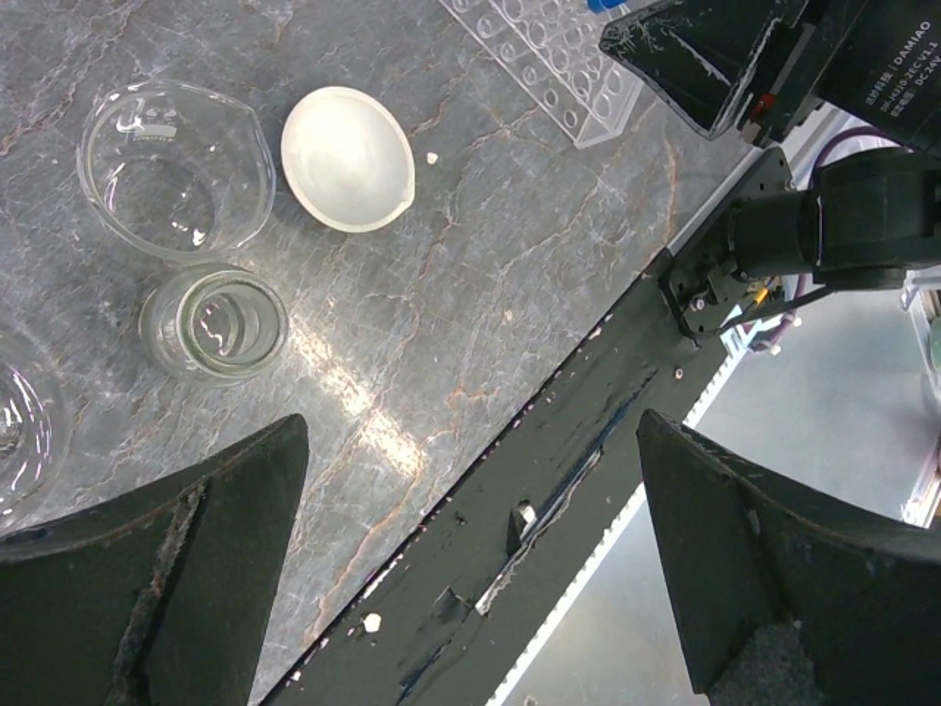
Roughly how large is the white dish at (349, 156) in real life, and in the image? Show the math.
True size ~ 6.5 cm
Edge pixels: (313, 91), (380, 227)
Size in pixels = sqrt((380 - 313)**2 + (227 - 91)**2) = 152 px
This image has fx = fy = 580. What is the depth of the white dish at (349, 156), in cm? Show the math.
Depth = focal length * true size / size in pixels = 580 * 6.5 / 152 = 24.8 cm
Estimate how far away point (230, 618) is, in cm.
10.2
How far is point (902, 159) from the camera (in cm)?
34.5
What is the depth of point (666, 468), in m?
0.126
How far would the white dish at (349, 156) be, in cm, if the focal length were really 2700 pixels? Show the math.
Depth = focal length * true size / size in pixels = 2700 * 6.5 / 152 = 115.5 cm
